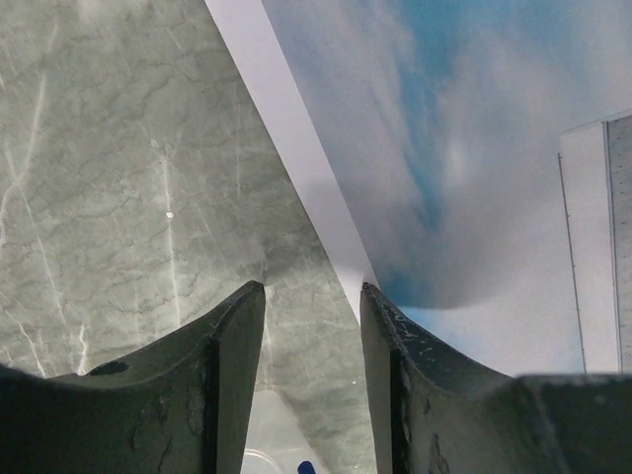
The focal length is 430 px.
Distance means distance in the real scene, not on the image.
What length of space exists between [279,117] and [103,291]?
104 millimetres

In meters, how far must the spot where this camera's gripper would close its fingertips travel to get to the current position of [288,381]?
0.06

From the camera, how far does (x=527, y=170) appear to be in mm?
118

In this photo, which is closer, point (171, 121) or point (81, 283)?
point (171, 121)

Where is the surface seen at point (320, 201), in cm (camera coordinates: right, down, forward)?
(0.1, -1.1, 13.4)

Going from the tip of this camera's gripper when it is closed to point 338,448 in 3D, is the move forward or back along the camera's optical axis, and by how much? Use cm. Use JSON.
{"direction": "forward", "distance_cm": 5.5}

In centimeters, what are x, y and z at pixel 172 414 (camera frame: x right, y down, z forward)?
(-2.1, 2.6, 6.3)

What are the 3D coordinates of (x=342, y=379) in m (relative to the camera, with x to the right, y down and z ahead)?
(0.011, 0.060, 0.178)

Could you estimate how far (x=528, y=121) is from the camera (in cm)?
11.1

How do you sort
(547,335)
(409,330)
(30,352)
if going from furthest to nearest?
(30,352) > (547,335) > (409,330)

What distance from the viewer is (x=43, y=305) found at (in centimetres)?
17.8

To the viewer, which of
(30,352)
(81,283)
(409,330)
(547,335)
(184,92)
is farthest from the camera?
(30,352)

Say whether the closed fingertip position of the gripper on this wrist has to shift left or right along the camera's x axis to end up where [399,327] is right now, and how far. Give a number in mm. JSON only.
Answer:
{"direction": "right", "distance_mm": 21}

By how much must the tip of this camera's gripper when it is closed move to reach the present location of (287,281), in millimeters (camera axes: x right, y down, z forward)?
(-9, -2, 5)

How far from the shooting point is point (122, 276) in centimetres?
16.4

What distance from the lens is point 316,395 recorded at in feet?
0.61

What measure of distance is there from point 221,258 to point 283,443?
105mm

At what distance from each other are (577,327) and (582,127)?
71 mm

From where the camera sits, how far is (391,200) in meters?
0.13

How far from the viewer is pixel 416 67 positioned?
0.357 ft

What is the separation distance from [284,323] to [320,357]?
0.072ft

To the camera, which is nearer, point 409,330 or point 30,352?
point 409,330

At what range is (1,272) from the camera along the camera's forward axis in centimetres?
17.1

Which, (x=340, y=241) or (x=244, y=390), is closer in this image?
(x=244, y=390)

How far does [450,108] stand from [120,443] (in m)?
0.10

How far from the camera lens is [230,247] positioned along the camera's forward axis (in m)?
0.15

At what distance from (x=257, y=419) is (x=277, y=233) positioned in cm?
9.7
